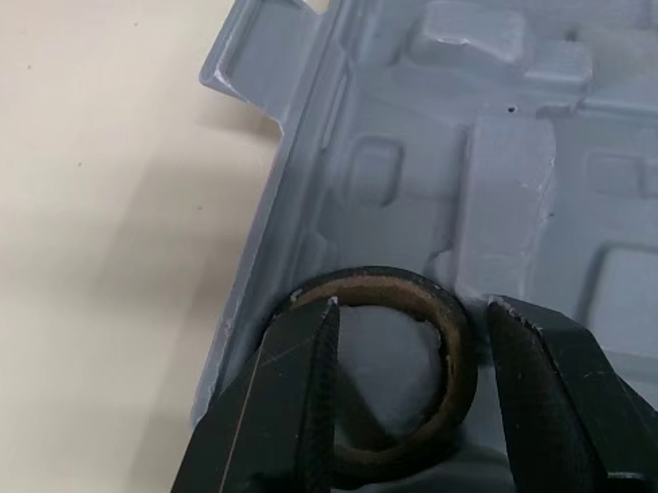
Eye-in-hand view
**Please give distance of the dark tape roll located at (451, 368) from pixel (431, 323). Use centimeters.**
Roughly 1.1 centimeters.

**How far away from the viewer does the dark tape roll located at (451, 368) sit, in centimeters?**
9.8 centimeters, roughly.

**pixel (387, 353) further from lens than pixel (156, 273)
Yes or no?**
No.

